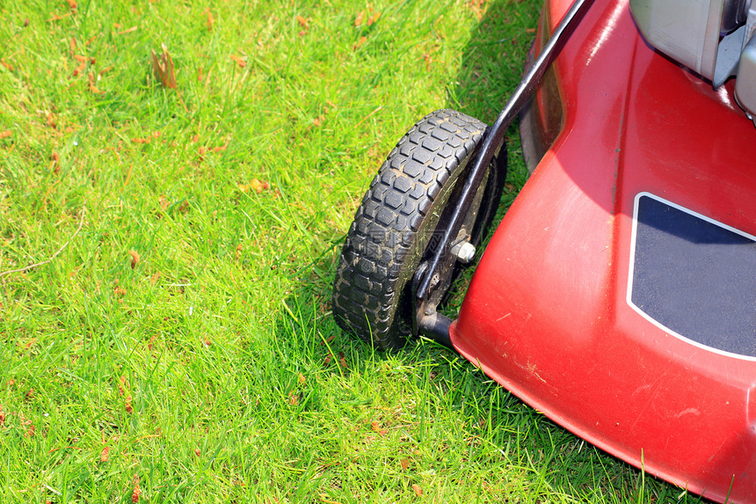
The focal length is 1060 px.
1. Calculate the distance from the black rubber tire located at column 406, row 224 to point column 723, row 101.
Straight-line distance, the black rubber tire located at column 406, row 224 to point column 723, row 101: 24.9 cm.
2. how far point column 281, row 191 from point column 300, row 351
Point column 300, row 351 lies at a distance from point column 281, row 191 of about 16.5 cm.
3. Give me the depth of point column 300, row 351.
As far as I can tell, point column 300, row 351 is 85.9 cm from the camera.
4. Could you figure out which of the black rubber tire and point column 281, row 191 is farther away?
Comparing point column 281, row 191 and the black rubber tire, the more distant object is point column 281, row 191.
